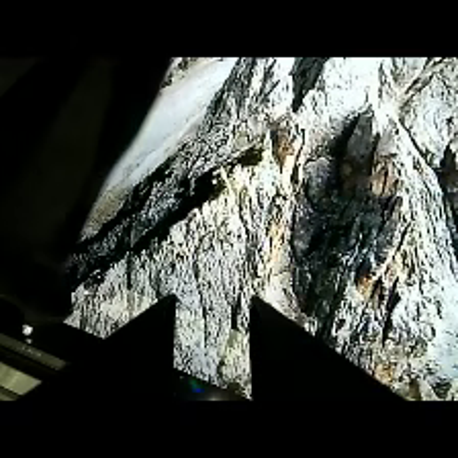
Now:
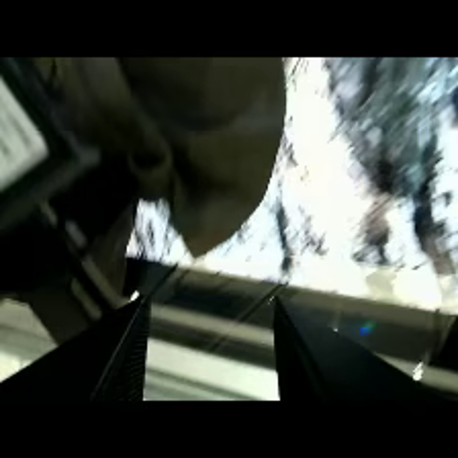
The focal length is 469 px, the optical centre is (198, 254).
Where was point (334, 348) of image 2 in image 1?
on the gripper
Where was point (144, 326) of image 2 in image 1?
on the gripper
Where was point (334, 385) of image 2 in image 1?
on the gripper
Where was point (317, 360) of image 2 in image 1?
on the gripper
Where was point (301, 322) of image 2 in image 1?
on the gripper
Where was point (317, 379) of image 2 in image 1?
on the gripper
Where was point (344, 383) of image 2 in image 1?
on the gripper
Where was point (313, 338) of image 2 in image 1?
on the gripper
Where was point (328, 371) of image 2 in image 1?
on the gripper
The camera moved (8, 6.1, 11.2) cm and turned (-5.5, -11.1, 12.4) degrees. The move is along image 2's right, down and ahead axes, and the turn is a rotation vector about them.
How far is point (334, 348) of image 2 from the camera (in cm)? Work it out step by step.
In image 1: it moves with the camera, so can't triangulate
Depth by eye ≈ 12.2 cm
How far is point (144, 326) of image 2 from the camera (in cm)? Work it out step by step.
In image 1: it moves with the camera, so can't triangulate
Depth by eye ≈ 15.3 cm
